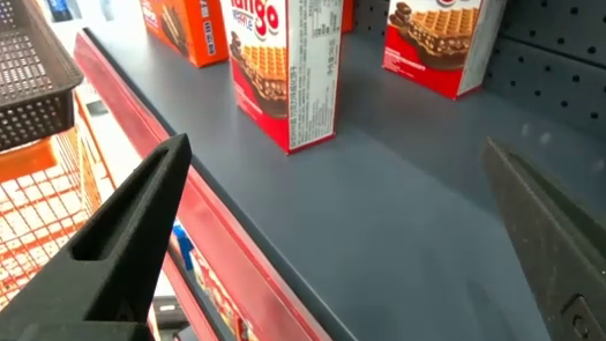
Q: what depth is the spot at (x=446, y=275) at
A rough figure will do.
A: I'd say 21 cm.
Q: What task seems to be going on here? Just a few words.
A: Picking or stocking boxed snacks
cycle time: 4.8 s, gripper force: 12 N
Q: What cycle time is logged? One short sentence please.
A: The logged cycle time is 4.8 s.
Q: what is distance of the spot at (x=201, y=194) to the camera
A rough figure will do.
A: That's 27 cm.
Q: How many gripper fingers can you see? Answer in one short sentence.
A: Two gripper fingers are visible.
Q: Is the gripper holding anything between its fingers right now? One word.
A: No
